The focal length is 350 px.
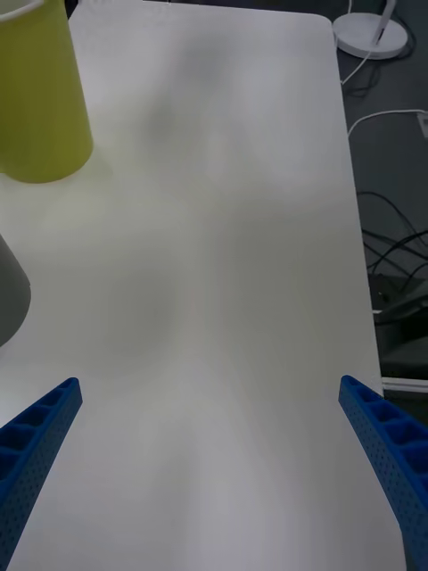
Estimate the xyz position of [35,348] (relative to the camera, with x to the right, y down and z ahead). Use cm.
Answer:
(-21.3, 7.3, 41.9)

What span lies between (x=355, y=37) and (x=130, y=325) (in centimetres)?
250.2

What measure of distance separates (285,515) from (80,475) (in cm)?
21.0

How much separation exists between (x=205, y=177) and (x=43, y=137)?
241 millimetres

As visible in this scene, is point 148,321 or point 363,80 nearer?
point 148,321

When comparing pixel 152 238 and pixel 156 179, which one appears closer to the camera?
pixel 152 238

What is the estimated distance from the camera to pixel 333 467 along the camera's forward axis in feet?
1.199

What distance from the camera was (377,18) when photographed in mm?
2226

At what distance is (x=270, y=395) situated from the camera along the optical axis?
400 mm

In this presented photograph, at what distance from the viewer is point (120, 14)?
0.813m

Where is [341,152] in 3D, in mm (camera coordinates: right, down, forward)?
(223, -235, 605)

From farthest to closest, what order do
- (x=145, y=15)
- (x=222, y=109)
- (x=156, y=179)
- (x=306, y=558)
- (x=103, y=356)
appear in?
(x=145, y=15)
(x=222, y=109)
(x=156, y=179)
(x=103, y=356)
(x=306, y=558)

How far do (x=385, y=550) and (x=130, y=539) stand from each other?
0.244 meters

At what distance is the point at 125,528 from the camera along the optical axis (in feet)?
1.099

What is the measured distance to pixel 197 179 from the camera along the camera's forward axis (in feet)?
1.849

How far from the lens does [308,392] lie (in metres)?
0.403

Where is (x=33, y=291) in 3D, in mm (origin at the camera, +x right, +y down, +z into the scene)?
(-235, 5, 457)

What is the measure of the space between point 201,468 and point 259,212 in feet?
1.171

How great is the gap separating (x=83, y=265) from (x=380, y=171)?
1.613 metres

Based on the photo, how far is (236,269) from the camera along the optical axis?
48.2 cm

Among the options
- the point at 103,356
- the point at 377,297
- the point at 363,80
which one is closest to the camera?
the point at 103,356

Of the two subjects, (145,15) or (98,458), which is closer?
(98,458)

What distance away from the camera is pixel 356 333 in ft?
1.445
